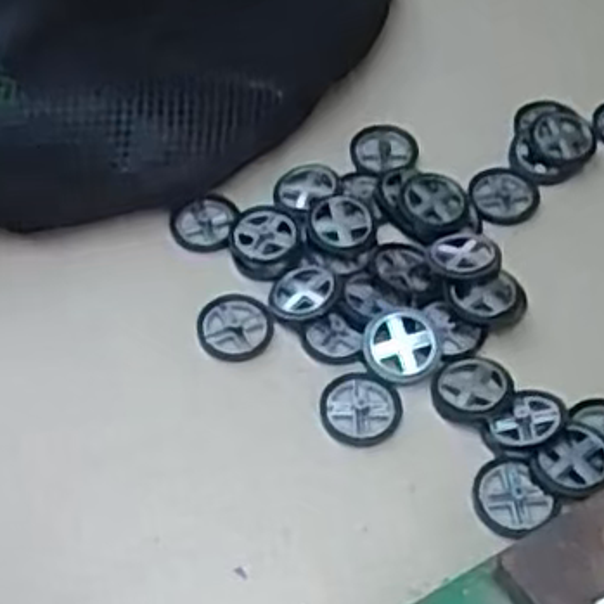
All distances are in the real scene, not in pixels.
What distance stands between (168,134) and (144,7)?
52mm

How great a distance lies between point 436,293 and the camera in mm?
388

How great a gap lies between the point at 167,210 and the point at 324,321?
0.273 ft

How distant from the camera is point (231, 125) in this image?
0.420 metres

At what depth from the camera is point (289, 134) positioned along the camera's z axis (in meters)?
0.437

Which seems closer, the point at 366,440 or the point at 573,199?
the point at 366,440

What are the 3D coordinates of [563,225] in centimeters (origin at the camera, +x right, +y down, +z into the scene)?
(10.3, -3.0, 42.1)

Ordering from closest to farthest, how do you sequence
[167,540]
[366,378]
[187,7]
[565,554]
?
[565,554] → [167,540] → [366,378] → [187,7]

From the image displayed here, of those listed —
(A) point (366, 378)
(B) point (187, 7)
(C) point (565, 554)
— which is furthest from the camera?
(B) point (187, 7)

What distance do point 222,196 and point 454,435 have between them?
0.135 metres

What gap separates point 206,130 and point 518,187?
0.127 metres

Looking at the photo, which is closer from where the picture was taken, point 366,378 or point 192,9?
point 366,378

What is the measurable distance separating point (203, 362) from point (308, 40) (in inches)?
5.96

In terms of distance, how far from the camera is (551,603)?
283 millimetres

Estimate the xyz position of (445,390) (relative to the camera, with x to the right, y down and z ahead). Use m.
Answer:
(0.049, 0.031, 0.365)

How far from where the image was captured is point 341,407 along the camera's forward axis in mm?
362

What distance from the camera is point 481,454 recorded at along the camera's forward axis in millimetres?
351

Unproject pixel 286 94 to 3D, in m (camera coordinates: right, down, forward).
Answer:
(-0.007, -0.085, 0.433)

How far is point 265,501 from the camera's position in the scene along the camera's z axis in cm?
34.2

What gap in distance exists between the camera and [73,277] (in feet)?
1.295

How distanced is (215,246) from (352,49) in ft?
0.376

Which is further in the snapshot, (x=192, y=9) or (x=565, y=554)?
(x=192, y=9)

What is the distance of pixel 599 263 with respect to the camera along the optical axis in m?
0.411
